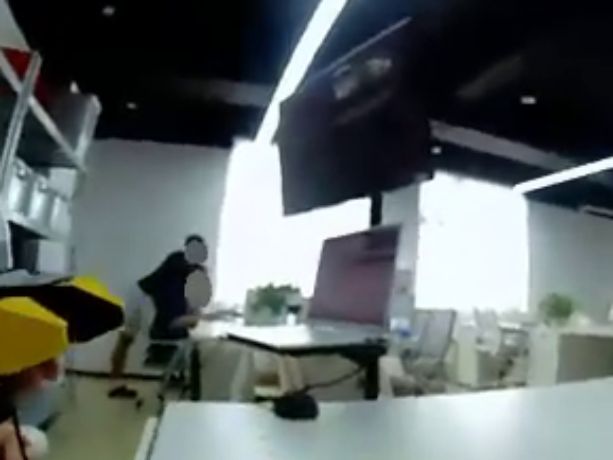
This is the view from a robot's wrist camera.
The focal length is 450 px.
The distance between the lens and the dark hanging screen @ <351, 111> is 1.1 meters.
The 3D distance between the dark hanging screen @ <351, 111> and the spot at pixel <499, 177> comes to 5.0 meters.
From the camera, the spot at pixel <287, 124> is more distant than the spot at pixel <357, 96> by 0.3 meters.
